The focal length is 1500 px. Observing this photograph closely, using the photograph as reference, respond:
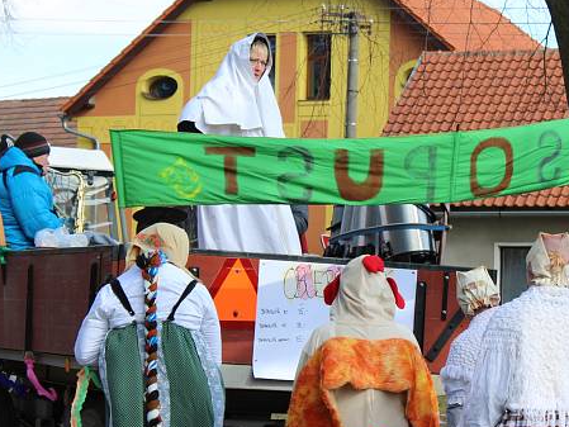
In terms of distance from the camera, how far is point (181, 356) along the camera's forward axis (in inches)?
292

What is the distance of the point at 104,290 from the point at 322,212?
25.6 m

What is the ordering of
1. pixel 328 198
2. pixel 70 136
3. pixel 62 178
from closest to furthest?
1. pixel 328 198
2. pixel 62 178
3. pixel 70 136

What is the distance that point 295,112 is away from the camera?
35021mm

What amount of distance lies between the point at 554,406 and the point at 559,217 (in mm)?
18286

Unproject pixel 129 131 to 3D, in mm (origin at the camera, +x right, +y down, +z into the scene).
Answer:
(-785, -419, 7691)

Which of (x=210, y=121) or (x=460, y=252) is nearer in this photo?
(x=210, y=121)

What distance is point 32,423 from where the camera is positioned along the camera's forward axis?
384 inches

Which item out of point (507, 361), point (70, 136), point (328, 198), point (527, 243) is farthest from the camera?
point (70, 136)

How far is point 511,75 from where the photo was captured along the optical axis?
27.1 meters

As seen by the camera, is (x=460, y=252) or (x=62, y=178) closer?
(x=62, y=178)

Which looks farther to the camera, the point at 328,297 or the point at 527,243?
the point at 527,243

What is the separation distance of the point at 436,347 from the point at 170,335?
5.62 feet

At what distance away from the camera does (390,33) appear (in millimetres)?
33231

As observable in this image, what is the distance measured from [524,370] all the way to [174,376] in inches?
82.7

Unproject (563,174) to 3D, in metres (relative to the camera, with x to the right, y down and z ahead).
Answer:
(1.49, -0.21, 7.96)

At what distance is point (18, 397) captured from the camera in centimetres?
982

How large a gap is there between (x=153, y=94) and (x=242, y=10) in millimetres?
3156

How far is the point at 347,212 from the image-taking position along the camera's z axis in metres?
9.23

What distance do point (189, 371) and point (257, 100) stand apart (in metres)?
2.52

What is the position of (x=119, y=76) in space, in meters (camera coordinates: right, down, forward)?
(-4.10, -3.41, 37.69)

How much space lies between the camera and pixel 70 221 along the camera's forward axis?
11895 millimetres

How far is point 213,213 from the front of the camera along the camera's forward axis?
30.0 ft
